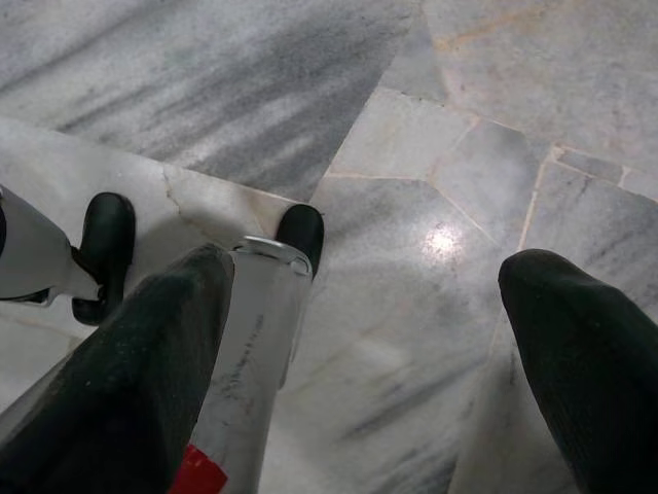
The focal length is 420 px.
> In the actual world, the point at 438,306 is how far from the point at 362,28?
42.7 cm
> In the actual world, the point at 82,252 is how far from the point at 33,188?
14.0 cm
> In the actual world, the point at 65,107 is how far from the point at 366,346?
57.2 cm
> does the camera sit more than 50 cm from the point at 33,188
Yes
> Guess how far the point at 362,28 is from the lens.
60.1 cm
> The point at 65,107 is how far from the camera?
60.8 cm
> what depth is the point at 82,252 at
57.8 cm
